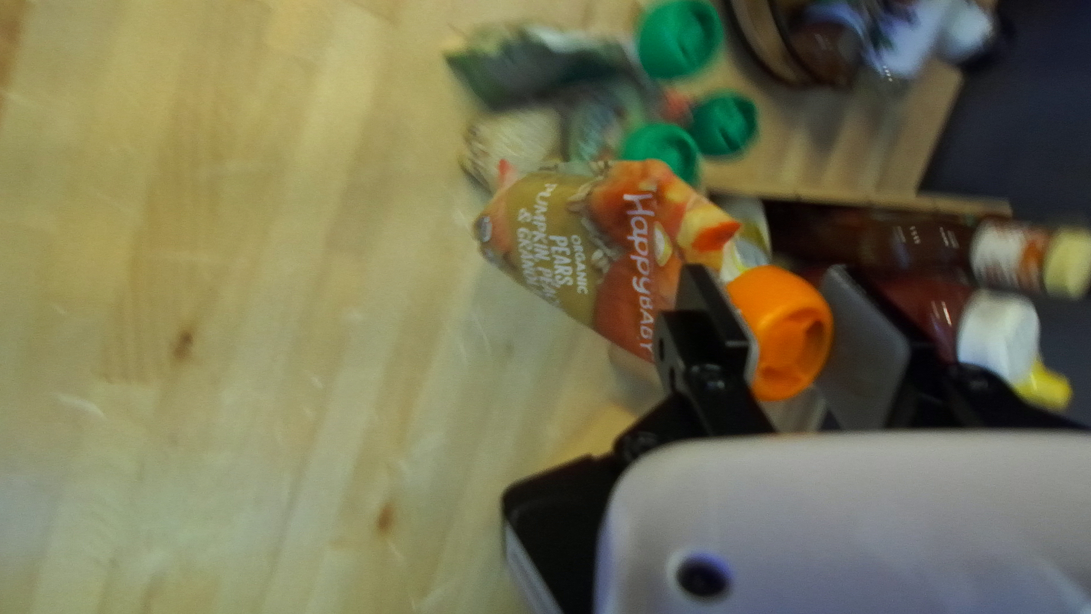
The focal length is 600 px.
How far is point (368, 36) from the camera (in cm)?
31.1
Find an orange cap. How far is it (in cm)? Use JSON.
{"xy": [778, 301], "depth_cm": 15.1}
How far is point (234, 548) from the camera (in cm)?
34.7
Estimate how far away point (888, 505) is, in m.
0.070
